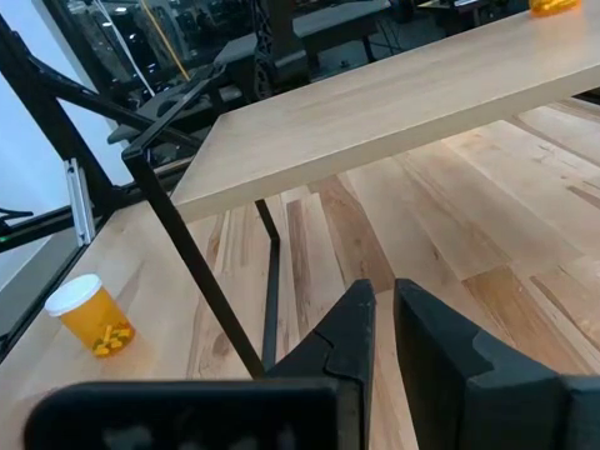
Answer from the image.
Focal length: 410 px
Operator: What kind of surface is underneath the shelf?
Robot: A light wooden tabletop
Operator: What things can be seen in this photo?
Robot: There are orange pill bottles, a raised wooden shelf with black metal legs, a wooden tabletop, and black gripper fingers.
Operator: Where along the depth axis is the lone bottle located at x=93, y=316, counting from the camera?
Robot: about 34cm
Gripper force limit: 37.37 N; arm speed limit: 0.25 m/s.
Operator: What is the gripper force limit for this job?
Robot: The gripper force limit is 37.37 N.
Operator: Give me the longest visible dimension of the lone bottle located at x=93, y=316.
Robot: about 7cm
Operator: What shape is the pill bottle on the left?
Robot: It is roughly a cylinder with a round, flat cap.
